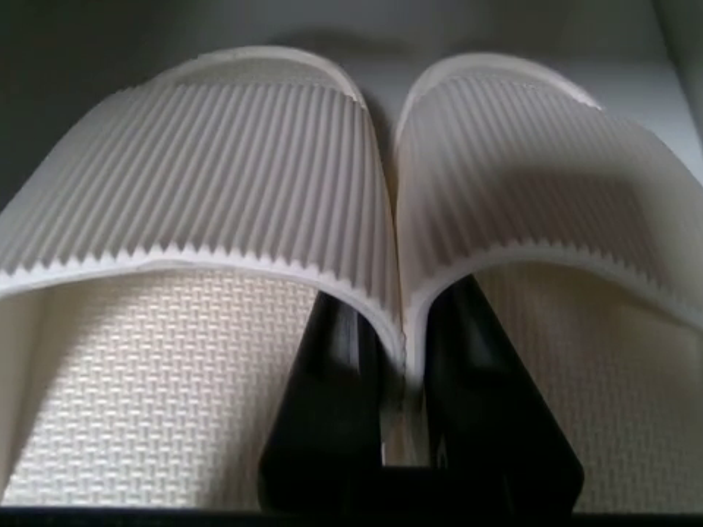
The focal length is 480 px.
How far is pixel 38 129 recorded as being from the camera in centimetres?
20.6

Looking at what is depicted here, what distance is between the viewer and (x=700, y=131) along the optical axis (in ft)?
0.589

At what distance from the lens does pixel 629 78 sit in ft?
0.702

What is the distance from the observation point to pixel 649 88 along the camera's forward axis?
8.18 inches

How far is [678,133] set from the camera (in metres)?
0.189

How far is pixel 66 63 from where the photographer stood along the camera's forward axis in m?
0.217

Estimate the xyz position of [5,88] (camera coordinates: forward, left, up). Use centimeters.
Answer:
(21.3, 15.3, 7.8)

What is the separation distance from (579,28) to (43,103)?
24.8 centimetres

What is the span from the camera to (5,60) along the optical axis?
0.217 meters

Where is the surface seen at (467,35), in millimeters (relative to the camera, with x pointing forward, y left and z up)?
(231, -57, 111)

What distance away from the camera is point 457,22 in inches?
9.22

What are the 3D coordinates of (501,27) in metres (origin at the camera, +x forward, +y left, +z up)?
(0.232, -0.074, 0.116)

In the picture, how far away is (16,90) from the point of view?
0.213 metres
